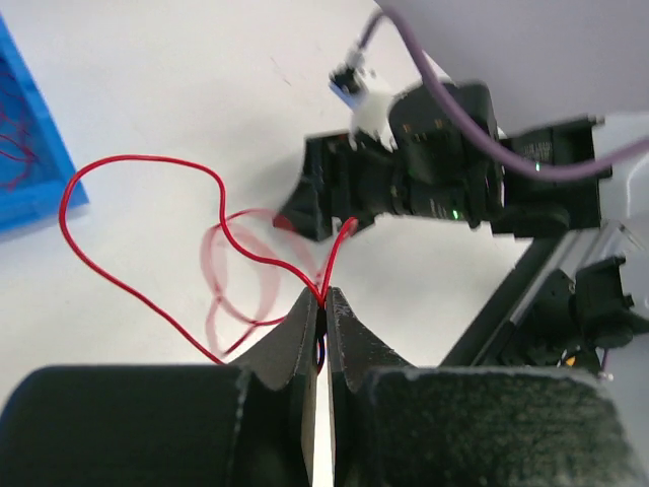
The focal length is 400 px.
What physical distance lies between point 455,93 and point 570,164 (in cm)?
9.7

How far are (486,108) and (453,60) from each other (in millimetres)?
559

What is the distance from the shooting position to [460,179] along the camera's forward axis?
299 mm

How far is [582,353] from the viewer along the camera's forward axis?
1.746 feet

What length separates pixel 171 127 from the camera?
1.559ft

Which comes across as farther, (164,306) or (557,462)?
(164,306)

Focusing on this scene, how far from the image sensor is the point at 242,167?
48.4 centimetres

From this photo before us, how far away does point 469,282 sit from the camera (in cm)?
53.5

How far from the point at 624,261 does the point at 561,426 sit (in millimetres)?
506

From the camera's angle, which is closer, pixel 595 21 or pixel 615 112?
pixel 595 21

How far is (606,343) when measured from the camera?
43.5cm

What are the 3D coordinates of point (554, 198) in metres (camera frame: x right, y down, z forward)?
(0.163, -0.037, 0.282)

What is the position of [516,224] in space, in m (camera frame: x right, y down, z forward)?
(0.144, -0.019, 0.300)

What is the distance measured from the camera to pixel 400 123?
0.274 metres

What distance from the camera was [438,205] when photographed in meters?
0.327

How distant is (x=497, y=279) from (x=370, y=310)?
20.9 centimetres

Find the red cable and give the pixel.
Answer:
(139, 158)
